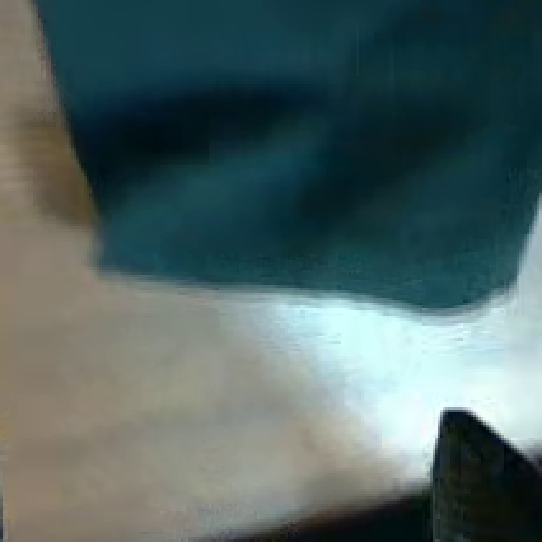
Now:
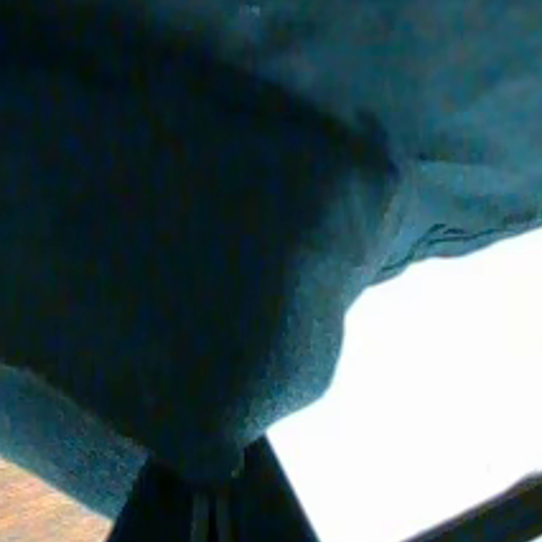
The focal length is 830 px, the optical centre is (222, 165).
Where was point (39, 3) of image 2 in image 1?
out of view
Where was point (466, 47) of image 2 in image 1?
out of view
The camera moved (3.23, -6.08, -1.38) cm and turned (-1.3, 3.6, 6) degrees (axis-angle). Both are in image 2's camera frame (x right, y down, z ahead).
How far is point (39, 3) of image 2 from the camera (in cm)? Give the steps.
Match in image 1: out of view, so can't triangulate
Estimated depth: about 14.7 cm
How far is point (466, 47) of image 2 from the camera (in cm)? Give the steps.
Match in image 1: out of view, so can't triangulate
Estimated depth: about 20.0 cm
